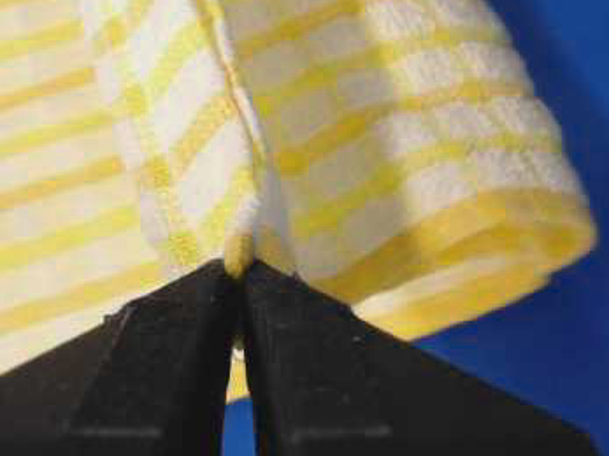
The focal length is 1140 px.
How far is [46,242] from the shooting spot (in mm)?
245

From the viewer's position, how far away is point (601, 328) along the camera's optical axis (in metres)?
0.231

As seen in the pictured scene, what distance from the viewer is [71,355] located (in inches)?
4.21

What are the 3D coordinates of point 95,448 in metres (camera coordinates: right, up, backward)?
(-0.015, -0.016, -0.081)

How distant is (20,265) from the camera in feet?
0.799

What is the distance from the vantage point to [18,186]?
0.819ft

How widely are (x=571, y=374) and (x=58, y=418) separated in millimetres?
160

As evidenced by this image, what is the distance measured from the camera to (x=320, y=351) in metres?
0.109

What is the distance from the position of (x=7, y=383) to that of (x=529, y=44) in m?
0.181

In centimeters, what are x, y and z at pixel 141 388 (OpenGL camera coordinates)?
(-1.4, -1.4, -9.6)

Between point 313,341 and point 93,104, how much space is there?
0.503ft

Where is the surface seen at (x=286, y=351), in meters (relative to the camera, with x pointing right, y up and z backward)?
(-0.002, -0.012, -0.110)

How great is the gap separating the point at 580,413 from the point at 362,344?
127 mm

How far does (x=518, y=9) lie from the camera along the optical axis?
10.04 inches

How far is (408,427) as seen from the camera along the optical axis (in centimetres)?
8.8

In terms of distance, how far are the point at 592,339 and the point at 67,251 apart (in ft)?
0.362

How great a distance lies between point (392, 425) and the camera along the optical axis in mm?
88
